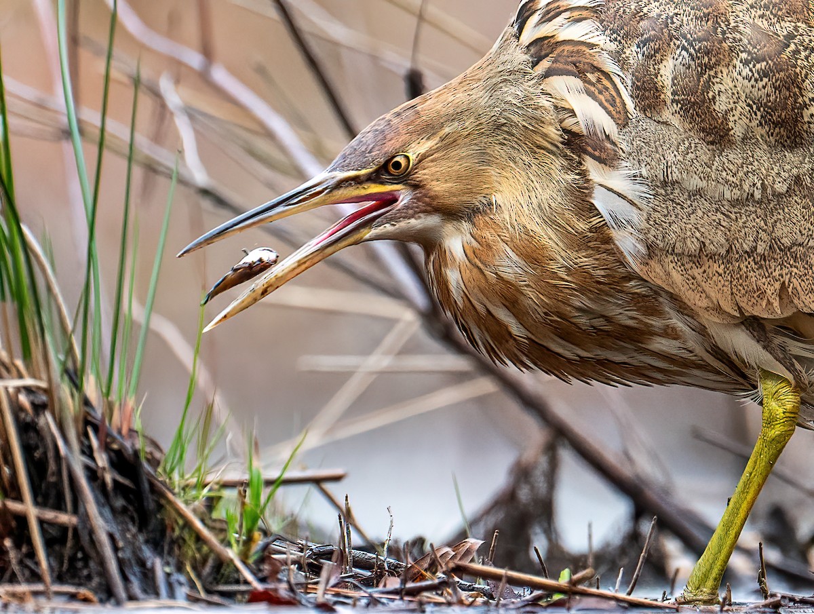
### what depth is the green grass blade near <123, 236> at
0.599 metres

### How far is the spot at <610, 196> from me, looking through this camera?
0.739 metres

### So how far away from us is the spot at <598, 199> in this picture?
0.742 metres

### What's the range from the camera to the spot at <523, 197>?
0.763 metres

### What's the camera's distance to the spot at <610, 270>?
0.749 metres

